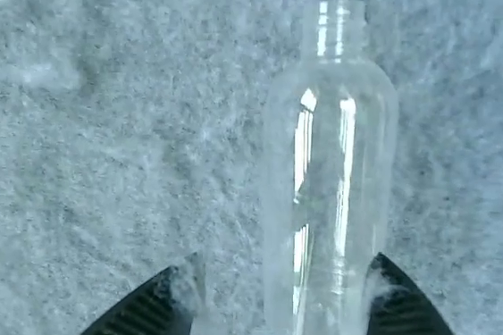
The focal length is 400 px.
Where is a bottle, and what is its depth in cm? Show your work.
Location: (331, 109)
Edge pixels: (262, 169), (391, 181)
Apparent span = √((391 - 262)² + (181 - 169)²) = 130 px
Real span ≈ 4.9 cm
Depth = focal length × real span / apparent span = 400 × 4.9 / 130 = 15.1 cm
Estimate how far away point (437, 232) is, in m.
0.16
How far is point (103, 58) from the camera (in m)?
0.15
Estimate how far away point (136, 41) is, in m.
0.15
